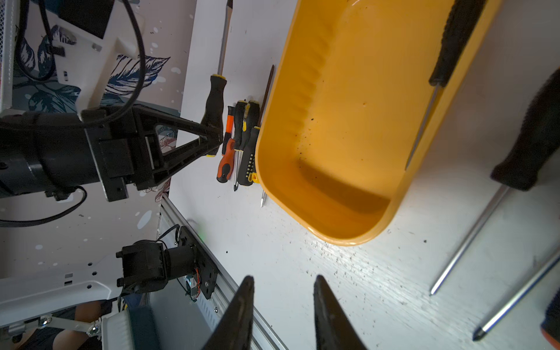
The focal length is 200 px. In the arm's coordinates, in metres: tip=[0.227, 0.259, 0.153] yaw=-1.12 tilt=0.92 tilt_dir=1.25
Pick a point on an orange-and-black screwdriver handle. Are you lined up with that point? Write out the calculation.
Orange-and-black screwdriver handle: at (230, 108)
Spot straight below the gripper: (377, 241)
Gap right in the image ~ -0.241 m
Gap up in the image ~ 0.197 m
Image right, in the arm's axes = (cos(yaw), sin(yaw)) = (cos(-1.12), sin(-1.12)) = (0.436, -0.900)
Image up, in the arm's axes = (-sin(yaw), cos(yaw)) = (0.900, 0.436)
Move = gap right * image right + gap up * image up = -0.241 * (0.436, -0.900) + 0.197 * (0.900, 0.436) = (0.072, 0.303) m
Goal = tip + move = (0.227, 0.259) + (0.072, 0.303) = (0.299, 0.562) m
Length of the move = sqrt(0.072**2 + 0.303**2) = 0.311 m
Lined up (within 0.02 m)? 0.311 >= 0.02, so no
